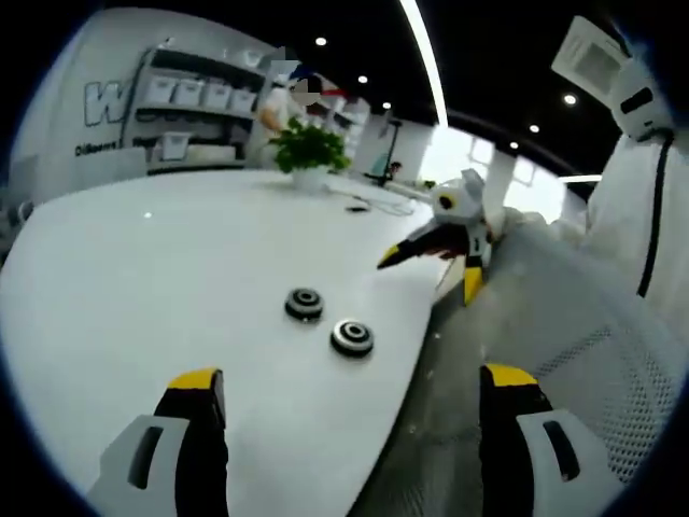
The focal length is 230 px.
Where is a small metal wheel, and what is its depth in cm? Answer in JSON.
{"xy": [350, 338], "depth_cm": 20.9}
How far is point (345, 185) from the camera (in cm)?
139.1
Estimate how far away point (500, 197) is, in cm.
401.6
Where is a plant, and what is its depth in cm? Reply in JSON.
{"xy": [305, 145], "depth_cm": 79.5}
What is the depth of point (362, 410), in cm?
15.8
